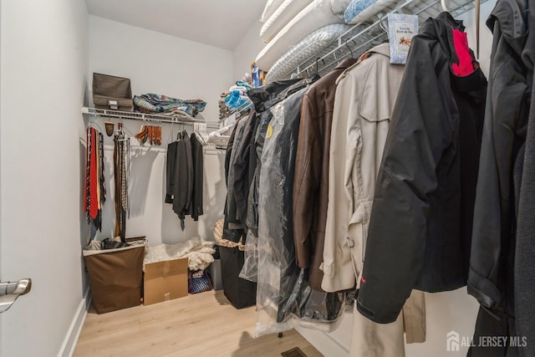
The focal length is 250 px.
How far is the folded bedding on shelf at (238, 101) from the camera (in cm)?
212.9
